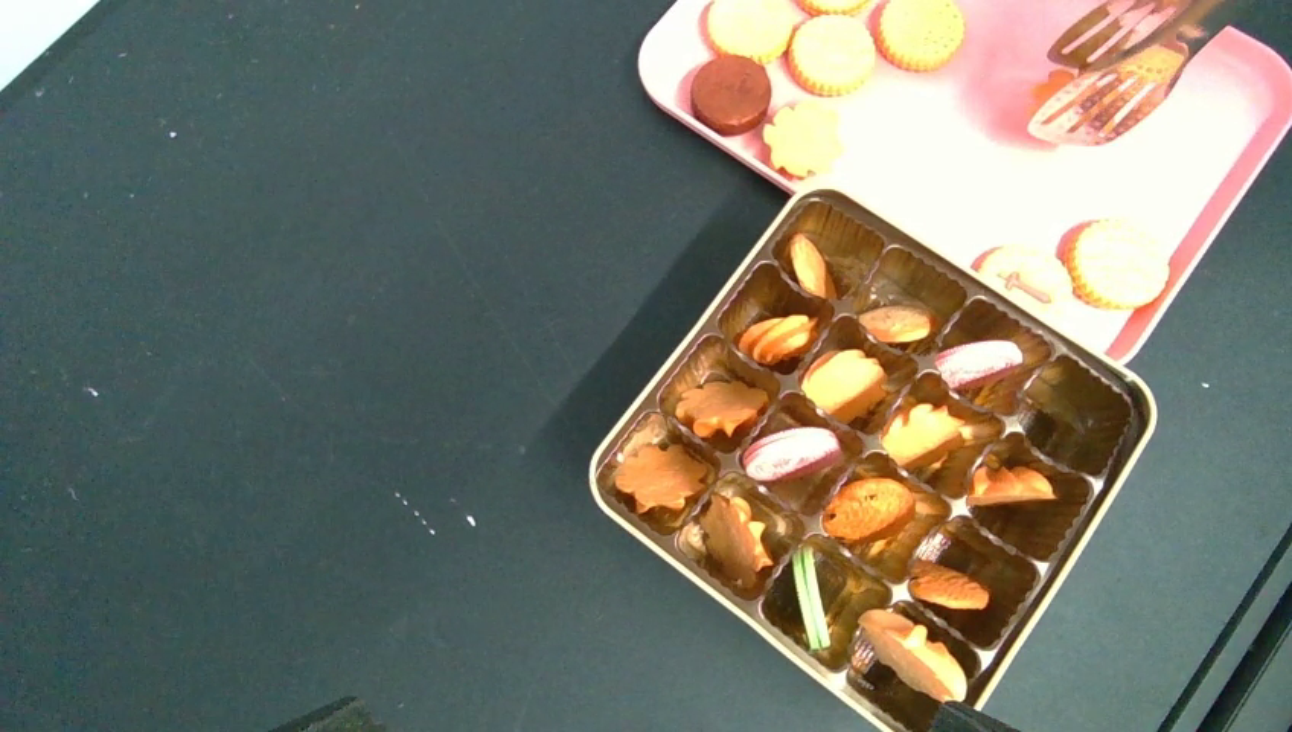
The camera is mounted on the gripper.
If this photo were flipped top-to-bottom, on which side would the cookies appear, left or right?
Answer: Right.
Sliding the cookies straight sideways out of the frame, which way is the shorter trip, left or right?
Answer: Right.
